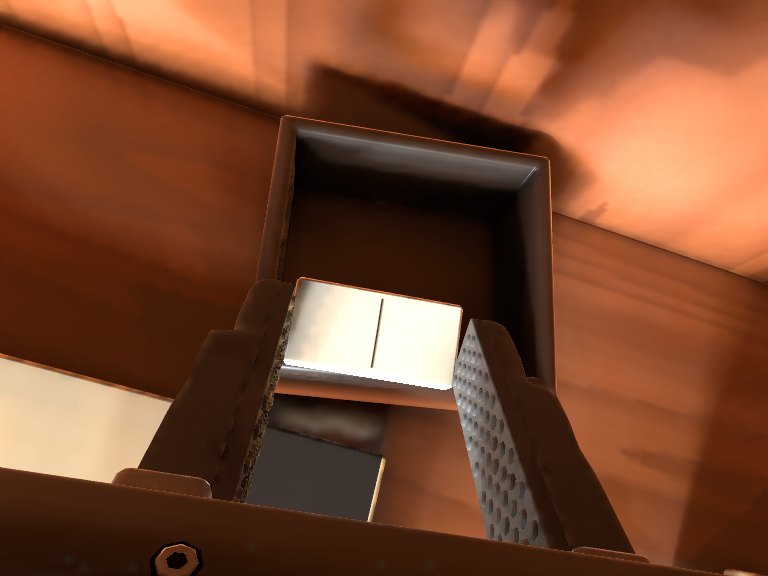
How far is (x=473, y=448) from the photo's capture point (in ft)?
0.411

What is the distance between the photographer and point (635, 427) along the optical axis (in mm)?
238

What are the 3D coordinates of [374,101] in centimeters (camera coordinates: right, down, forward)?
(-0.4, -7.5, 23.1)

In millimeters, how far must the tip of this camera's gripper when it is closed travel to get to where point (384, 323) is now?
4

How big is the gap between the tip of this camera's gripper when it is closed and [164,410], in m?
0.071

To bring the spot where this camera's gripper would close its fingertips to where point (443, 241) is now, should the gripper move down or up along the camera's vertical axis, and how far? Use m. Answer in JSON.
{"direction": "up", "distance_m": 0.032}

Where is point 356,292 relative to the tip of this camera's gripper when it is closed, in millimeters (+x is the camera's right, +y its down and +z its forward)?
(-5, -11, 2)

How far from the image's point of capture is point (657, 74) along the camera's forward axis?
0.182 metres

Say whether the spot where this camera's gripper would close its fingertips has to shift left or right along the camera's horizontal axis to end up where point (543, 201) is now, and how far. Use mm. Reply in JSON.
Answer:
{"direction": "right", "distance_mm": 59}

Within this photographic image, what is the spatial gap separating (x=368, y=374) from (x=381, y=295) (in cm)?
2.1

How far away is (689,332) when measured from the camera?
25.7 cm

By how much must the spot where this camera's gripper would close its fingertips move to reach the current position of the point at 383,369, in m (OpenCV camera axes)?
(0.002, 0.009, -0.001)

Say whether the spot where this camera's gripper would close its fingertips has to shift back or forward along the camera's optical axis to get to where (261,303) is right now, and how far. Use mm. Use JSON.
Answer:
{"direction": "back", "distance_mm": 22}

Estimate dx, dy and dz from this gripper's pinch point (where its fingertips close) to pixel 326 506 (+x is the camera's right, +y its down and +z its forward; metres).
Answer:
(-0.015, 0.053, 0.019)

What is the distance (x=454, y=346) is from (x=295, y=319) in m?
0.043

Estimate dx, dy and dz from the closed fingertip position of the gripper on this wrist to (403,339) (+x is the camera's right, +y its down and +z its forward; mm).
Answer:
(7, 2, 1)

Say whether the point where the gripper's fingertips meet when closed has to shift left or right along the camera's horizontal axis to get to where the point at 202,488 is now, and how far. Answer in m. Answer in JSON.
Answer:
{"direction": "left", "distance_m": 0.022}

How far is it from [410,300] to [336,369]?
0.027 meters

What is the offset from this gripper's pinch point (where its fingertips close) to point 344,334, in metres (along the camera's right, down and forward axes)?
(-0.008, 0.000, -0.001)

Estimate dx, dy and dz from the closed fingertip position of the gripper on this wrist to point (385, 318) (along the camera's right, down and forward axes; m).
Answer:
(0.002, -0.004, 0.002)
